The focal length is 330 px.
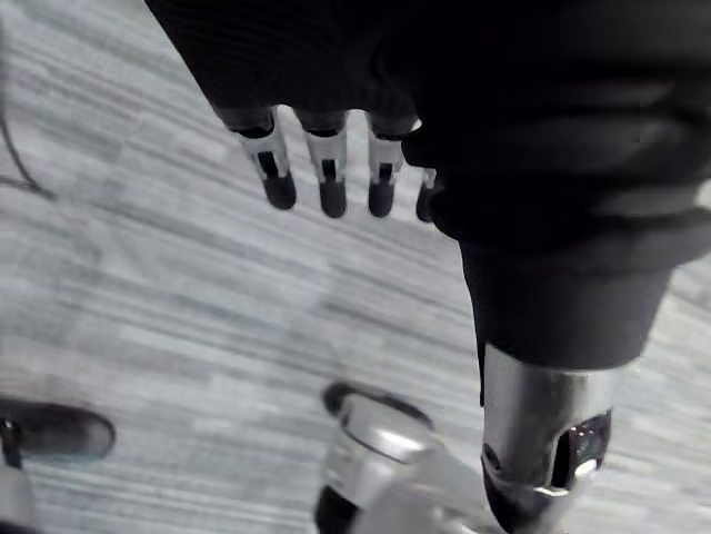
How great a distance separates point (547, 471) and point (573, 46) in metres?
0.103

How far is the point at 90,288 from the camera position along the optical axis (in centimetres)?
52.2

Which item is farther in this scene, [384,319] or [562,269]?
[384,319]

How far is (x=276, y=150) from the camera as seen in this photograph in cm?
14.1

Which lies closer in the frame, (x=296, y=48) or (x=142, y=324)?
(x=296, y=48)

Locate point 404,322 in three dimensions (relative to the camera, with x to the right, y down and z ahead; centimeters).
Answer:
(7.5, 8.3, 62.6)

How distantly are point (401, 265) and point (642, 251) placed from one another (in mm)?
546

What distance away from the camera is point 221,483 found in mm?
607

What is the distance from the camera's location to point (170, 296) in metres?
0.546

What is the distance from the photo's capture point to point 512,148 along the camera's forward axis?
0.059 m

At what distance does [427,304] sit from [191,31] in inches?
23.10

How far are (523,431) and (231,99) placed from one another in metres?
0.124

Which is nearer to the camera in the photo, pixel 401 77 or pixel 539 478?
pixel 401 77

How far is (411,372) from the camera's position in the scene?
646 mm

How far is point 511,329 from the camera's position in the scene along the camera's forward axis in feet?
0.266

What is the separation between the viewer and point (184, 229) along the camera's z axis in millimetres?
539

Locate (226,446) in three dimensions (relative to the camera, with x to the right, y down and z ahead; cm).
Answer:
(-24.5, 29.9, 59.6)

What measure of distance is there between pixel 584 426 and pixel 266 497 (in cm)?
70.5

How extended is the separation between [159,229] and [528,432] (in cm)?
58.7

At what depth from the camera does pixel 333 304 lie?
1.947ft

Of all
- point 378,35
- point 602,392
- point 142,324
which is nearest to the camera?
point 378,35

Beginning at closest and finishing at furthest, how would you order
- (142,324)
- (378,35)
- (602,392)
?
(378,35)
(602,392)
(142,324)

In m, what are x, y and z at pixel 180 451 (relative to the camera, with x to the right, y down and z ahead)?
(-0.318, 0.299, 0.581)
